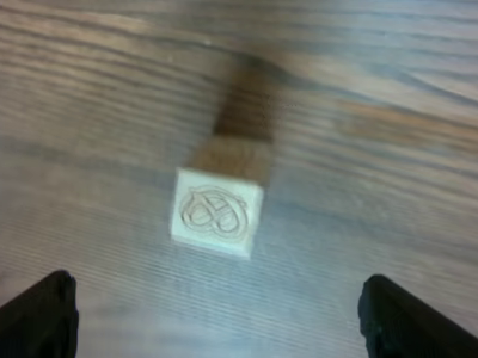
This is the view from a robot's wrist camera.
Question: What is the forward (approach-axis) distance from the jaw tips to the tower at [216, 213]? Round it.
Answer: Approx. 4 centimeters.

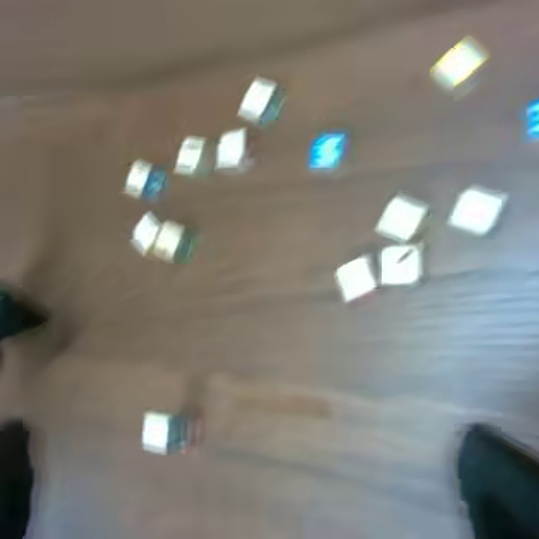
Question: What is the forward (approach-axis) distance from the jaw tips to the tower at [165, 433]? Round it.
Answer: Approx. 31 centimeters.

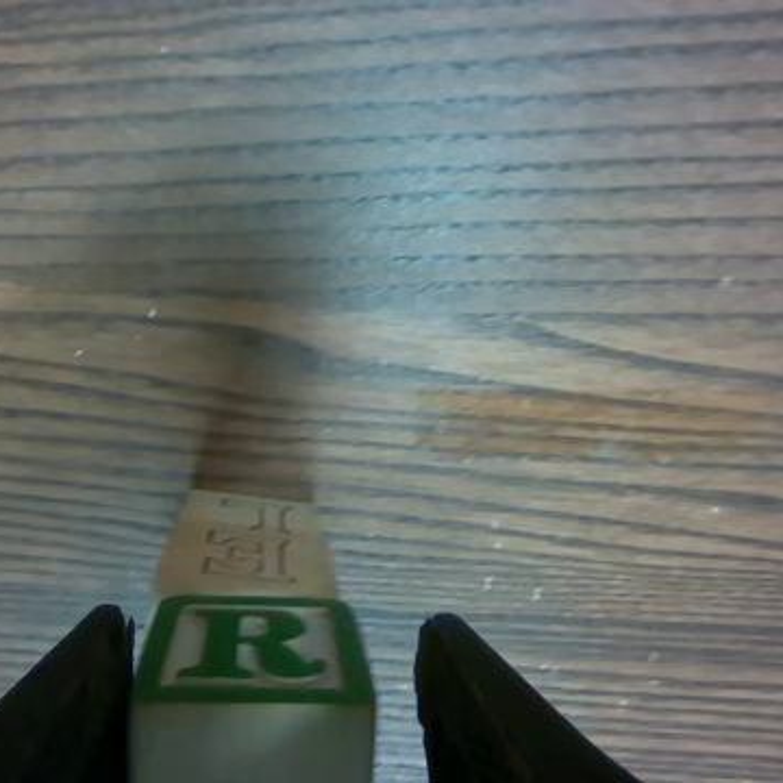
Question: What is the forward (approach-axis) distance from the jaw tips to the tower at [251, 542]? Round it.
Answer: Approx. 4 centimeters.

